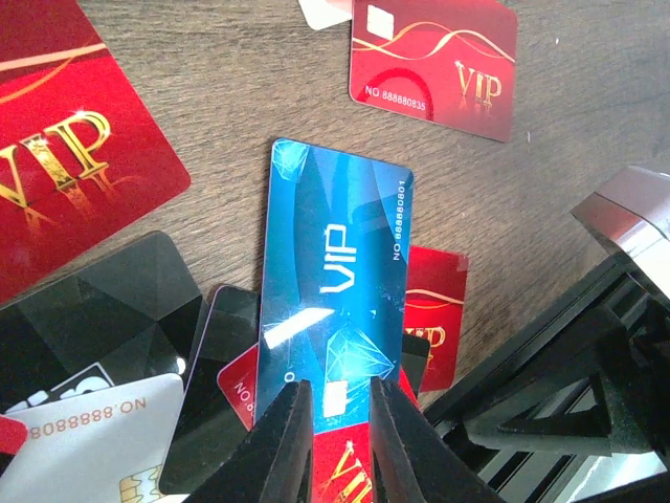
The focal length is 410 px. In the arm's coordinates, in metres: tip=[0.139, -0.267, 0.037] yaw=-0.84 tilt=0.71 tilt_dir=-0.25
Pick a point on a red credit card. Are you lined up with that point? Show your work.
Red credit card: pixel (438, 272)
Where the gripper would land, going straight down: (286, 372)
Error right in the image ≈ 0.066 m
Error up in the image ≈ 0.024 m
Image right, in the arm's axes = (cos(yaw), sin(yaw)) = (cos(-0.84), sin(-0.84)) = (0.667, -0.745)
Image up, in the arm's axes = (-sin(yaw), cos(yaw)) = (0.745, 0.667)
Move = error right × image right + error up × image up = 0.066 × (0.667, -0.745) + 0.024 × (0.745, 0.667) = (0.062, -0.033) m
New position = tip + move = (0.139, -0.267) + (0.062, -0.033) = (0.201, -0.300) m
Length of the move = √(0.062² + (-0.033)²) = 0.070 m
Lined up (within 0.02 m)? 0.070 ≥ 0.02, so no
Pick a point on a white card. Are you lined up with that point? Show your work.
White card: pixel (96, 445)
Where the gripper would land, going straight down: (286, 372)
Error right in the image ≈ -0.048 m
Error up in the image ≈ -0.007 m
Image right, in the arm's axes = (cos(yaw), sin(yaw)) = (cos(-0.84), sin(-0.84)) = (0.667, -0.745)
Image up, in the arm's axes = (-sin(yaw), cos(yaw)) = (0.745, 0.667)
Move = error right × image right + error up × image up = -0.048 × (0.667, -0.745) + (-0.007) × (0.745, 0.667) = (-0.037, 0.031) m
New position = tip + move = (0.139, -0.267) + (-0.037, 0.031) = (0.102, -0.236) m
Length of the move = √((-0.037)² + 0.031²) = 0.048 m
Lined up (within 0.02 m)? 0.048 ≥ 0.02, so no
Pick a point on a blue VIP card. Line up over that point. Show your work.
Blue VIP card: pixel (338, 204)
Where the gripper would land, going straight down: (286, 372)
Error right in the image ≈ 0.019 m
Error up in the image ≈ 0.048 m
Image right, in the arm's axes = (cos(yaw), sin(yaw)) = (cos(-0.84), sin(-0.84)) = (0.667, -0.745)
Image up, in the arm's axes = (-sin(yaw), cos(yaw)) = (0.745, 0.667)
Move = error right × image right + error up × image up = 0.019 × (0.667, -0.745) + 0.048 × (0.745, 0.667) = (0.048, 0.018) m
New position = tip + move = (0.139, -0.267) + (0.048, 0.018) = (0.187, -0.249) m
Length of the move = √(0.048² + 0.018²) = 0.051 m
Lined up already (within 0.02 m)? 0.051 ≥ 0.02, so no
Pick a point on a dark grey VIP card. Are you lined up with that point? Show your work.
Dark grey VIP card: pixel (115, 324)
Where the gripper would land, going straight down: (286, 372)
Error right in the image ≈ -0.042 m
Error up in the image ≈ 0.020 m
Image right, in the arm's axes = (cos(yaw), sin(yaw)) = (cos(-0.84), sin(-0.84)) = (0.667, -0.745)
Image up, in the arm's axes = (-sin(yaw), cos(yaw)) = (0.745, 0.667)
Move = error right × image right + error up × image up = -0.042 × (0.667, -0.745) + 0.020 × (0.745, 0.667) = (-0.013, 0.045) m
New position = tip + move = (0.139, -0.267) + (-0.013, 0.045) = (0.126, -0.222) m
Length of the move = √((-0.013)² + 0.045²) = 0.047 m
Lined up (within 0.02 m)? 0.047 ≥ 0.02, so no
